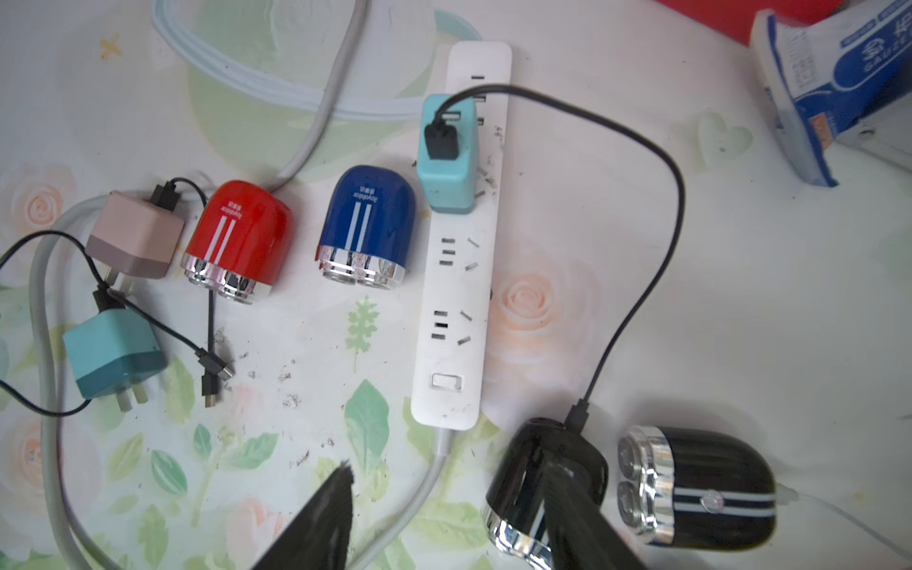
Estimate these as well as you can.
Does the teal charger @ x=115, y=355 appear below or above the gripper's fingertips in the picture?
The teal charger @ x=115, y=355 appears above the gripper's fingertips in the picture.
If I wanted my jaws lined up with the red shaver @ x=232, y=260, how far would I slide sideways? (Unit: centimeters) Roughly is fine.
For the red shaver @ x=232, y=260: 14 cm to the left.
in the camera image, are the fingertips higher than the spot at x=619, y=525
Yes.
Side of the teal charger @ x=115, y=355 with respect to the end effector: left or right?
Pretty sure it's left.
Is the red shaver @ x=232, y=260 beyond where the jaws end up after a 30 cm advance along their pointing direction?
No.
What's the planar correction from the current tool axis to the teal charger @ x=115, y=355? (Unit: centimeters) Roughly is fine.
Aligning the claw with the teal charger @ x=115, y=355 in gripper coordinates takes 22 cm to the left and 4 cm down.
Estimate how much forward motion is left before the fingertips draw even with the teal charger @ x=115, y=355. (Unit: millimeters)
107 mm along the approach axis.
